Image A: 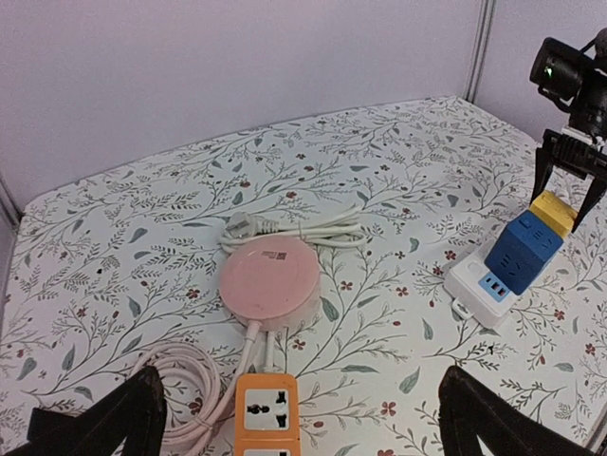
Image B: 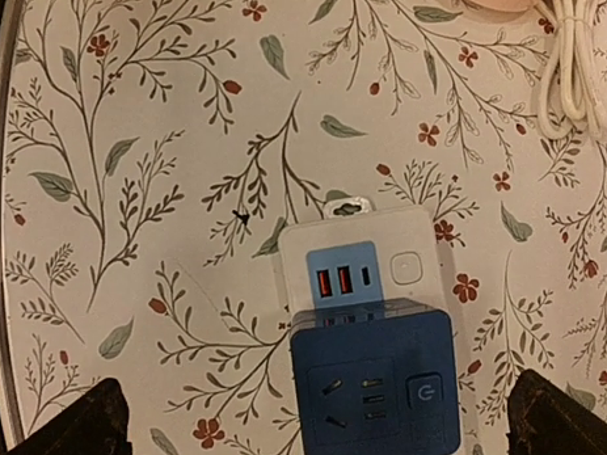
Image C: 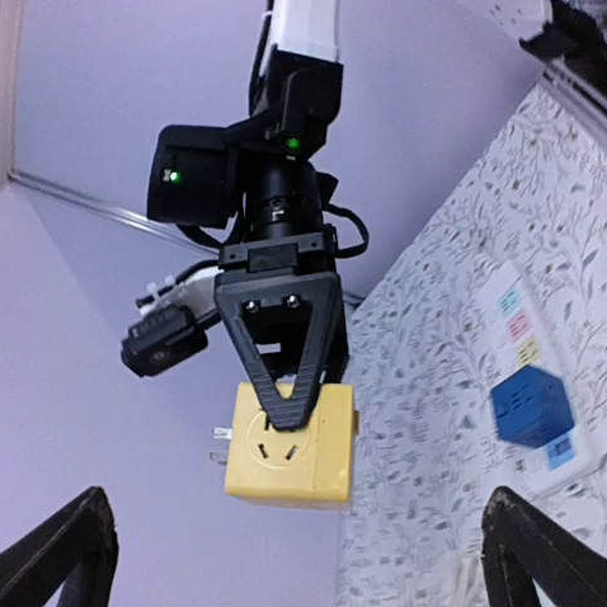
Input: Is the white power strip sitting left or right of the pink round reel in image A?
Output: right
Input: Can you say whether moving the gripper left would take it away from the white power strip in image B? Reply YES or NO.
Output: YES.
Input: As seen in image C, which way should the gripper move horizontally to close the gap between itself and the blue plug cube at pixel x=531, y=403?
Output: right
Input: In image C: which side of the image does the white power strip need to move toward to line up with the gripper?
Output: left
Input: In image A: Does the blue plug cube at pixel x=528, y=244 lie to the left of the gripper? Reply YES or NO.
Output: NO.
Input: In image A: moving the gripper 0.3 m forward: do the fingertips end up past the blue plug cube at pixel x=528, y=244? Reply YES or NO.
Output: YES.
